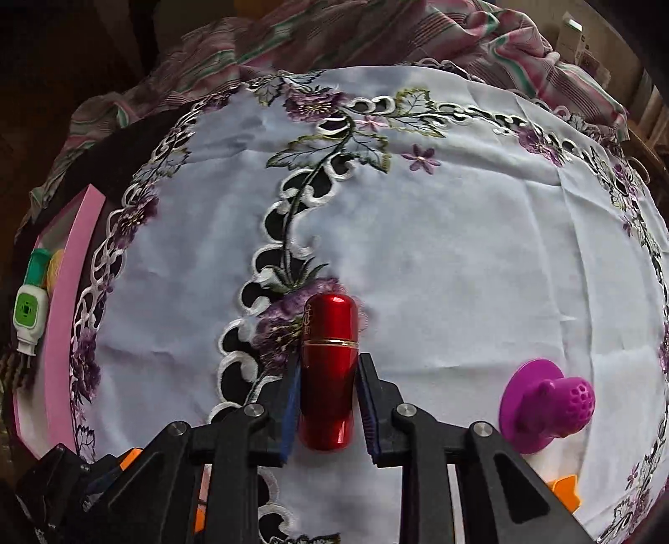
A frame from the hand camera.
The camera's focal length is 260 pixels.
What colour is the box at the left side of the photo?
The box at the left side is pink.
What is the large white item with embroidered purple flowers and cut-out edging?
It is a tablecloth.
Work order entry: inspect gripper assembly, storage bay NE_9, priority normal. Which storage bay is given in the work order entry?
The storage bay given is NE_9.
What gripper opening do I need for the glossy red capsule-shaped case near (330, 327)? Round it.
around 1 inch
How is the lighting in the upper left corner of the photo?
The upper left corner is dimly lit and appears very dark.
